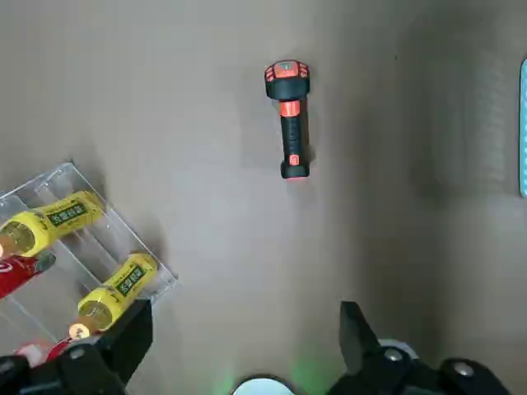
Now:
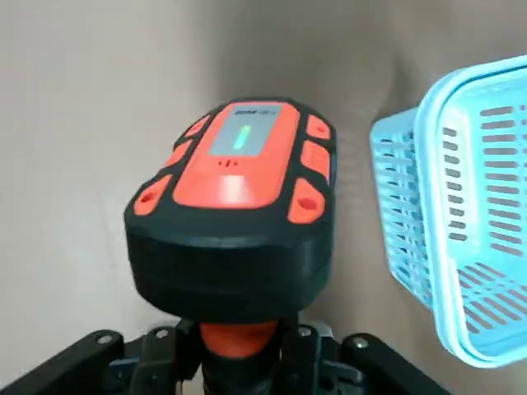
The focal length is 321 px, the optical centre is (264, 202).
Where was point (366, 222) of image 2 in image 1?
[504, 145]
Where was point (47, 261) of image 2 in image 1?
[251, 153]
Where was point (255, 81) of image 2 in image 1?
[427, 17]
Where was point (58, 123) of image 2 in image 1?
[272, 48]
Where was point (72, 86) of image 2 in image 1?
[285, 20]
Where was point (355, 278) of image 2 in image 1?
[487, 194]
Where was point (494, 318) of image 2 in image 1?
out of view
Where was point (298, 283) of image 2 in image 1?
on the gripper
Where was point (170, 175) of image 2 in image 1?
on the gripper
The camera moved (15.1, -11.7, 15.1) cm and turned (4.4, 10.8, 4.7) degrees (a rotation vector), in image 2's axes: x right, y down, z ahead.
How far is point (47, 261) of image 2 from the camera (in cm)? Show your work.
Same point in image 1: (251, 153)
Lens distortion: small
Without the rotation = (251, 153) rotated by (-4.4, -10.8, -4.7) degrees = (187, 181)
Disparity in x = 187 − 47 = 140 px
Pixels from centre = 187 − 264 = -77 px
Depth = (focal length × move right − pixels from centre × move ahead) / disparity = (321 × 15.1 − (-77) × 15.1) / 140 = (4847.1 − (-1162.7)) / 140 = 6009.8 / 140 = 42.9 cm
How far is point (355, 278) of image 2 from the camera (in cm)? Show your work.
Same point in image 1: (487, 194)
Lens distortion: small
Without the rotation = (487, 194) rotated by (-4.4, -10.8, -4.7) degrees = (406, 204)
Disparity in y = 204 − 278 = -74 px
Pixels from centre = 204 − 202 = 2 px
Depth = (focal length × move down − pixels from centre × move ahead) / disparity = (321 × (-11.7) − 2 × 15.1) / (-74) = (-3755.7 − 30.2) / (-74) = -3785.9 / (-74) = 51.2 cm
